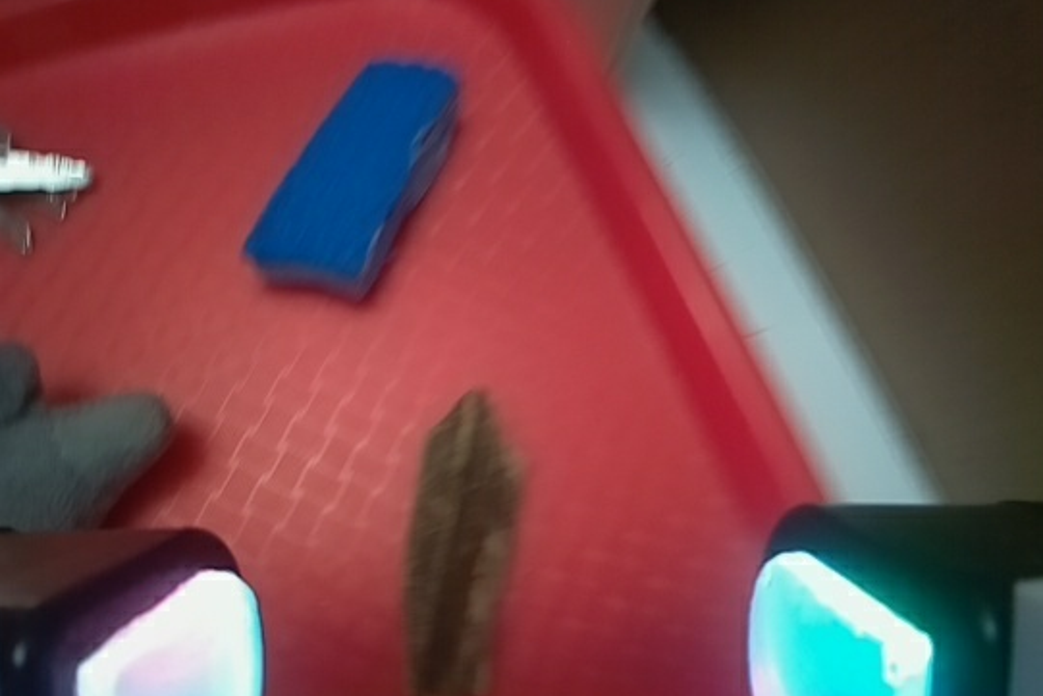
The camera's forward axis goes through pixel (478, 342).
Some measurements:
1. x, y, z in metres of the blue sponge relative to the camera (x right, y down, z forward)?
-0.028, -0.045, 0.162
